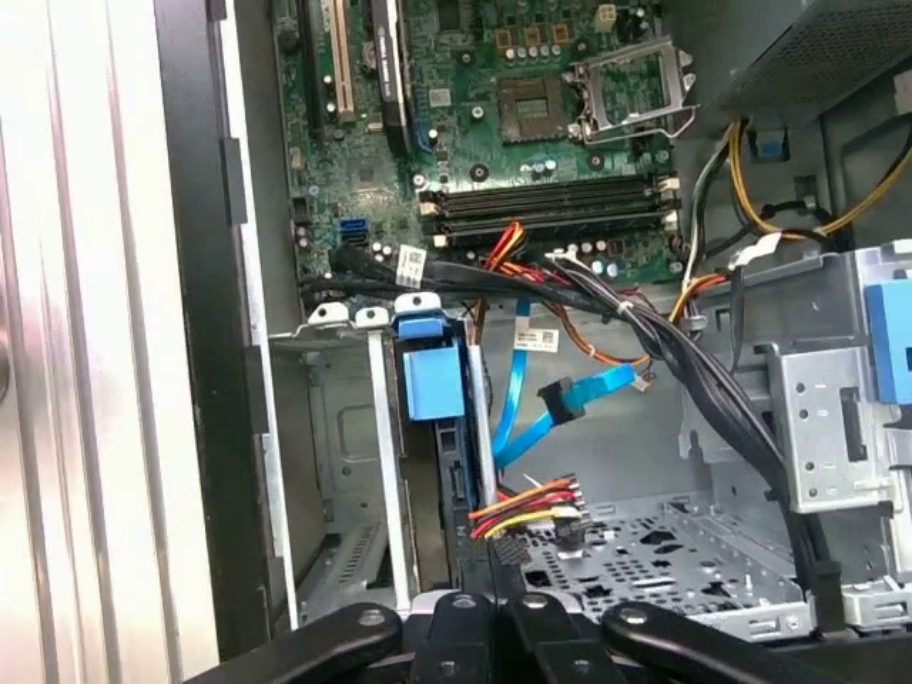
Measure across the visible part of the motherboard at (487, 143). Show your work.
Real size ≈ 24.7 cm
Edges: (287, 143), (671, 143)
Size in pixels = 671 − 287 = 384 px
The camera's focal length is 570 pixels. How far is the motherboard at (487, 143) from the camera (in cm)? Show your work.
Depth = focal length × real size ÷ size in pixels = 570 × 24.7 ÷ 384 = 36.7 cm
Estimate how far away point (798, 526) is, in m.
0.23
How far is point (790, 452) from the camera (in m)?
0.22
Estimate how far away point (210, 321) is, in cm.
19.9
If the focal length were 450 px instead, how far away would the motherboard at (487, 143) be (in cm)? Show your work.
Depth = focal length × real size ÷ size in pixels = 450 × 24.7 ÷ 384 = 28.9 cm
